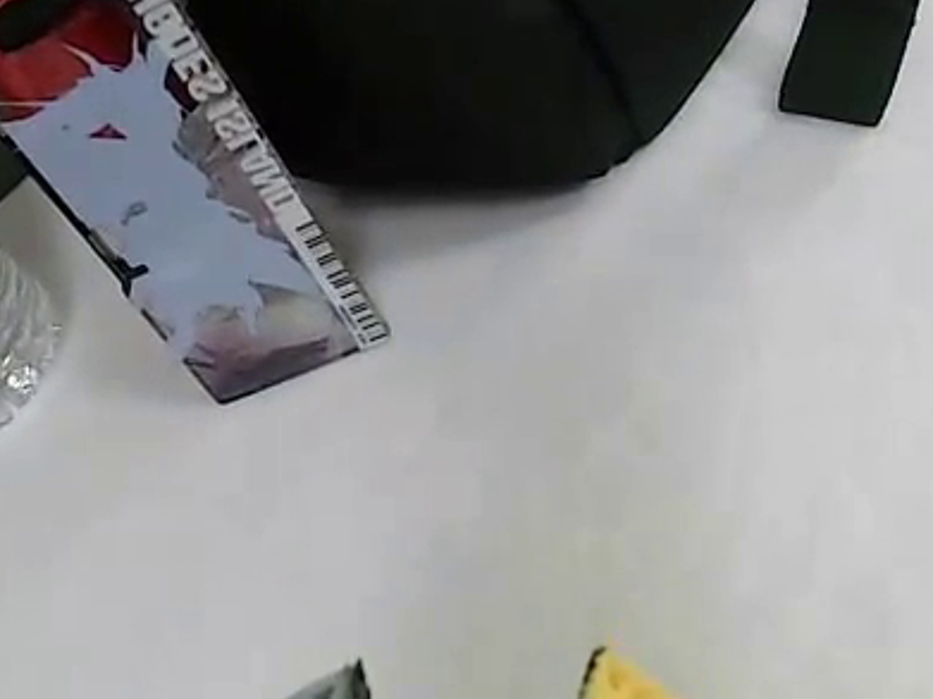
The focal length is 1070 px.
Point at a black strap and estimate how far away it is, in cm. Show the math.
Position in the image: (845, 65)
Endpoints: (810, 3), (909, 31)
Apparent size = sqrt((909 - 810)**2 + (31 - 3)**2) = 103 px
True size ~ 2.4 cm
Distance from the camera = focal length * true size / apparent size = 1070 * 2.4 / 103 = 24.9 cm
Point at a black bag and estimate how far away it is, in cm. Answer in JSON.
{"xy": [411, 53], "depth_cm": 25.1}
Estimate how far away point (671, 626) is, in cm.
20.0
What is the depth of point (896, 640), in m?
0.18
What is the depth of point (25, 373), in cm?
33.9
